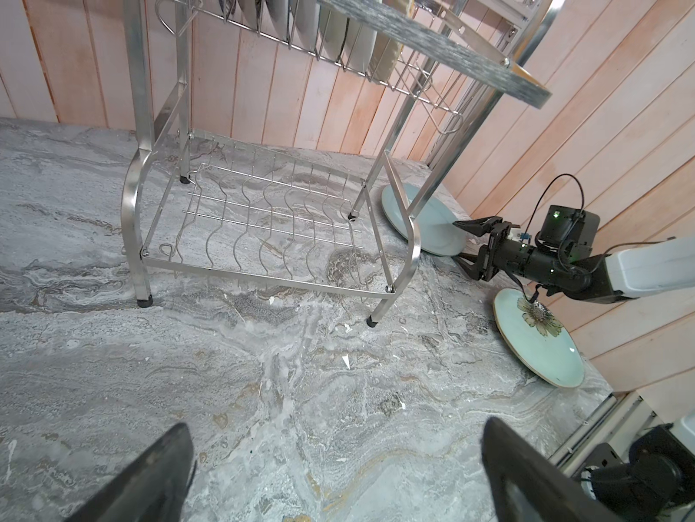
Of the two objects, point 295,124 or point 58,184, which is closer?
point 58,184

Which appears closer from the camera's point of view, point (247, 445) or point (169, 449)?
point (169, 449)

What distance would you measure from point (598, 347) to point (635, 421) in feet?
0.490

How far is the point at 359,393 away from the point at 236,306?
0.641 ft

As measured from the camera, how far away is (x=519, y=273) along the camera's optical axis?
543 mm

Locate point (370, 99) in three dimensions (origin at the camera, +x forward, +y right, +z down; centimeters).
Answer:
(72.9, 5.4, -36.8)

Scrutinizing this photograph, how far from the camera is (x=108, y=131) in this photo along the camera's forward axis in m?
0.488

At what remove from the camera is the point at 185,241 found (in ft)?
1.362

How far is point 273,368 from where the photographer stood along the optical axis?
35.5cm

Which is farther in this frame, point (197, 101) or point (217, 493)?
point (197, 101)

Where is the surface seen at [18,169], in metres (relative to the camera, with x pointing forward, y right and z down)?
(0.381, -0.447, -0.116)

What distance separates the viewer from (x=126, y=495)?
0.207 feet

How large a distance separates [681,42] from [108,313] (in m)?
0.991

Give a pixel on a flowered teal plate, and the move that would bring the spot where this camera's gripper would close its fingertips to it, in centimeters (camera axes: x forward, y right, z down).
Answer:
(537,344), offset (48.8, 37.3, 10.0)

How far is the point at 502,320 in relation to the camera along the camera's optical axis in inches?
22.44

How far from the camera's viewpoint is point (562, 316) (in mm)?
728

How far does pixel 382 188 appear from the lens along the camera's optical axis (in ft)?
2.408

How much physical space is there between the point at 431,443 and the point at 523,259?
34.0 cm
